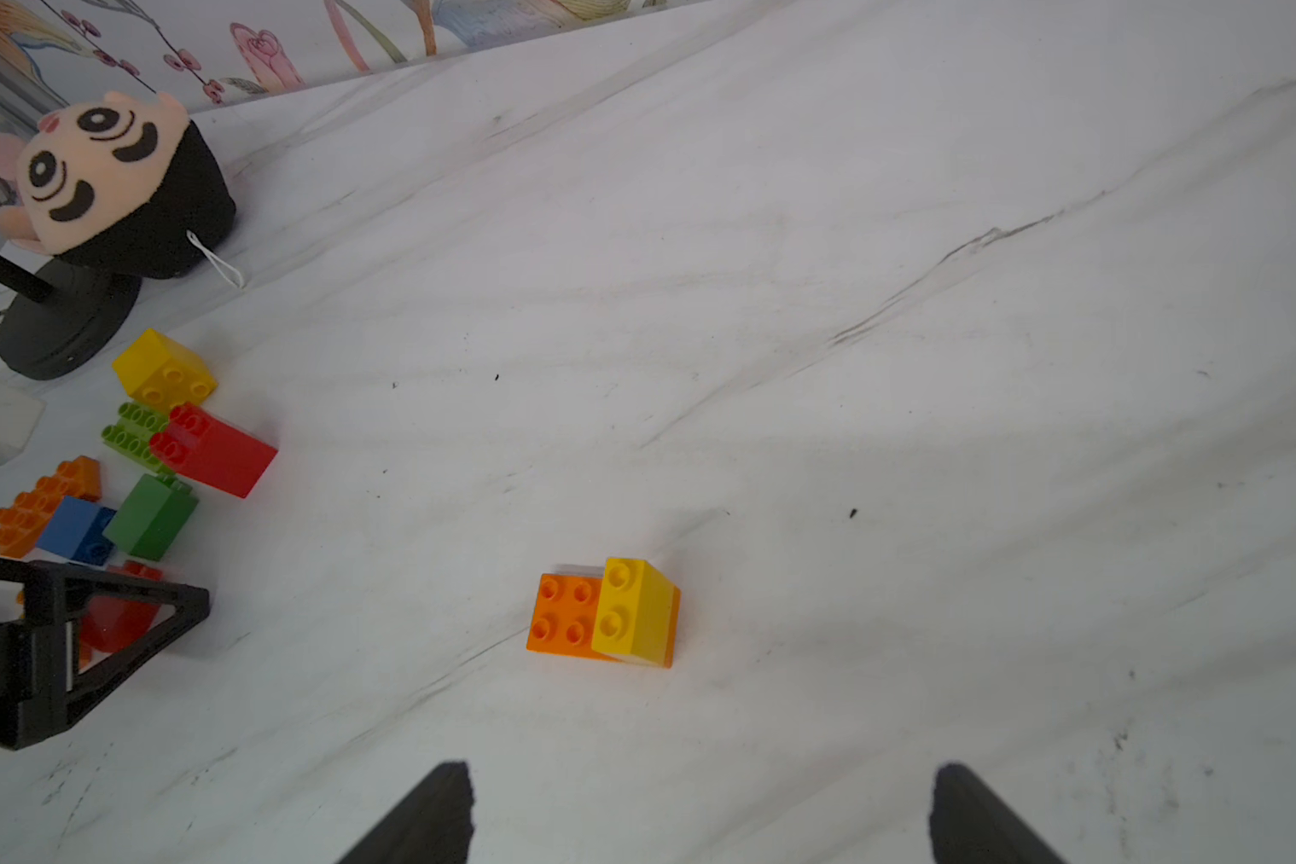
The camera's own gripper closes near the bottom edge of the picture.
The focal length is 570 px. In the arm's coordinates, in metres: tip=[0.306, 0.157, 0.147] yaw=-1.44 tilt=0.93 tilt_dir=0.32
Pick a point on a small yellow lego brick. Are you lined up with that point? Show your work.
Small yellow lego brick: at (163, 372)
Going straight down, the gripper lands at: (790, 788)
Error right in the image ≈ -0.359 m
Error up in the image ≈ 0.206 m
Image right, in the arm's axes = (cos(yaw), sin(yaw)) = (cos(-1.44), sin(-1.44)) = (0.130, -0.991)
Image up, in the arm's axes = (-sin(yaw), cos(yaw)) = (0.991, 0.130)
Move = error right × image right + error up × image up = -0.359 × (0.130, -0.991) + 0.206 × (0.991, 0.130) = (0.157, 0.383) m
Goal = tip + move = (0.306, 0.157) + (0.157, 0.383) = (0.463, 0.540) m
Length of the move = √(0.157² + 0.383²) = 0.414 m
Lined up (within 0.02 m)? 0.414 ≥ 0.02, so no
